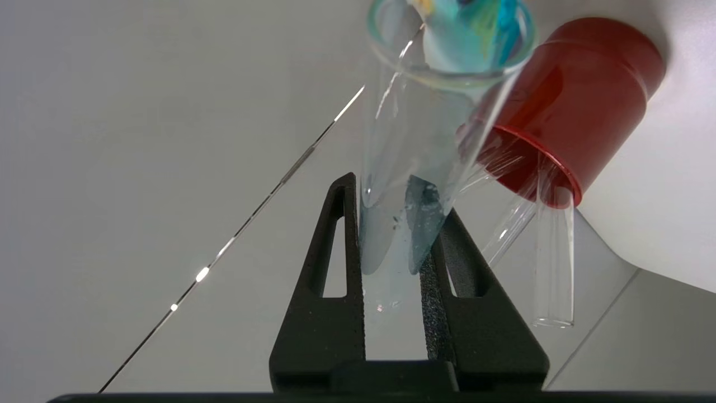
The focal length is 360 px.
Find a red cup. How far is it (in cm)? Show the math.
Position in the image: (588, 83)
Edge pixels: (519, 76), (624, 140)
Apparent span = sqrt((624 - 519)^2 + (140 - 76)^2) = 123 px
Actual span: about 7.0 cm
Distance from the camera = focal length * actual span / apparent span = 360 * 7.0 / 123 = 20.5 cm
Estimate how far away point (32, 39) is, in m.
0.266
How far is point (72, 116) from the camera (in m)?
0.281
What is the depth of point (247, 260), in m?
0.339
